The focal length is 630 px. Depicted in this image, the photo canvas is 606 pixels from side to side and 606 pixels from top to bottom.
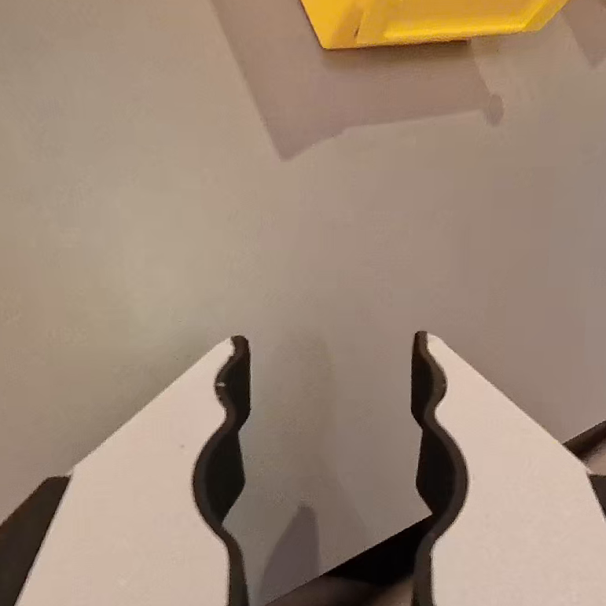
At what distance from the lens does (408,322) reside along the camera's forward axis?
0.23 m

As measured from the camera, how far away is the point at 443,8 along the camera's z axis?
0.25m

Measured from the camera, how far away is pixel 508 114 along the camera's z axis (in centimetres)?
29.7

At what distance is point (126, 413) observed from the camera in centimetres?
18.8

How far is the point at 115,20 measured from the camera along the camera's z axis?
243 mm

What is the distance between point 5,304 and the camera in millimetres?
190

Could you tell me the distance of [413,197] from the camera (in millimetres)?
259

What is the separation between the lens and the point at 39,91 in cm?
22.2
